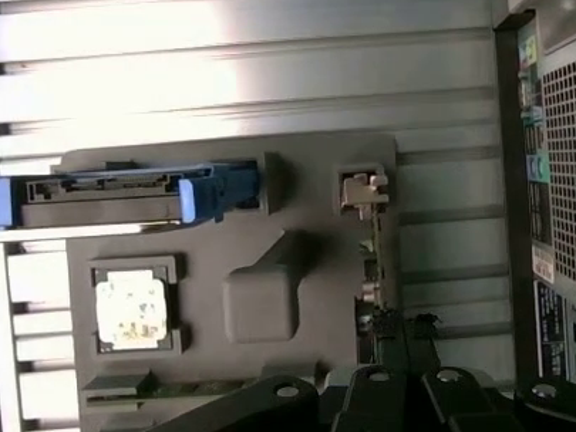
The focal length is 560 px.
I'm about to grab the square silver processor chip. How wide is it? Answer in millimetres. 45
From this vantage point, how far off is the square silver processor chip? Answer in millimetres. 350
